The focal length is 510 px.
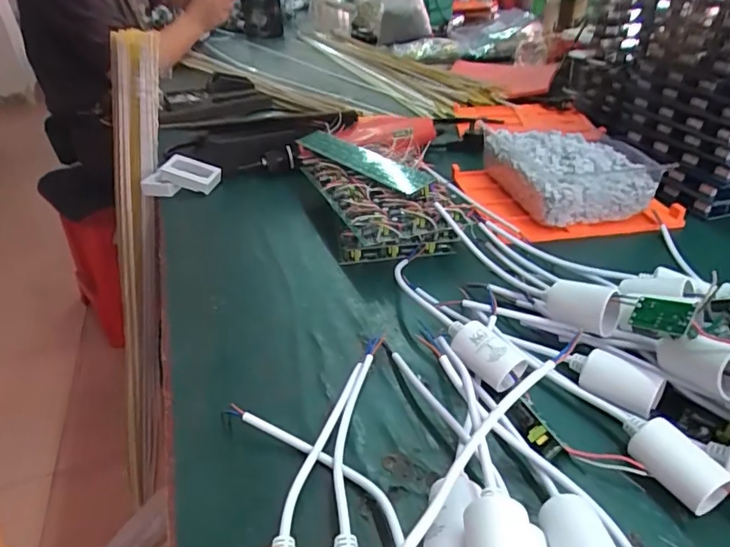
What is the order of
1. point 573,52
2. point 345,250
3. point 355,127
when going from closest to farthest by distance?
point 345,250 → point 355,127 → point 573,52

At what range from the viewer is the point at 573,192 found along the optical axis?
475 mm

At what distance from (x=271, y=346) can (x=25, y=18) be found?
142.2cm

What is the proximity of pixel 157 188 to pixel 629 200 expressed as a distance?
1.724ft

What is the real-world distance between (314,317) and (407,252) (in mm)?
120

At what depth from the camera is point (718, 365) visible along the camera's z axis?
0.884ft

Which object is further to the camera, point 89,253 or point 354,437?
point 89,253

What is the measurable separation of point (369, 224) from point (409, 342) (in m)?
0.12

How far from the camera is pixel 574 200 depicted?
0.47 m

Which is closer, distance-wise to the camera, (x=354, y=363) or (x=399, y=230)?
(x=354, y=363)

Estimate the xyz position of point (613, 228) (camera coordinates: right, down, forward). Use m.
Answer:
(0.242, -0.044, 0.494)

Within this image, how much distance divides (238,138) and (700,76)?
0.51 meters

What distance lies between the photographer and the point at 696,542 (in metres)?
0.25

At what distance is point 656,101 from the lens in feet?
1.80

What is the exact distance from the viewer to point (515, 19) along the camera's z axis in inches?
43.23

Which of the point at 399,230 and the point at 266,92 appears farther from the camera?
the point at 266,92

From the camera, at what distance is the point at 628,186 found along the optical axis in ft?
1.59

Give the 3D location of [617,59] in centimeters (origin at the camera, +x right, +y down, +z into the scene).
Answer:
(34.7, -29.4, 69.6)

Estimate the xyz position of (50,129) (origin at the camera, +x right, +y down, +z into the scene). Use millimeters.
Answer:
(-829, -380, 1338)

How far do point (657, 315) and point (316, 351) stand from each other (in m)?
0.22

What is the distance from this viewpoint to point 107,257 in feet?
4.63

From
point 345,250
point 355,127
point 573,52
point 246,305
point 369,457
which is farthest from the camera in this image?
point 573,52

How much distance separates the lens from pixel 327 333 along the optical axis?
0.39 meters
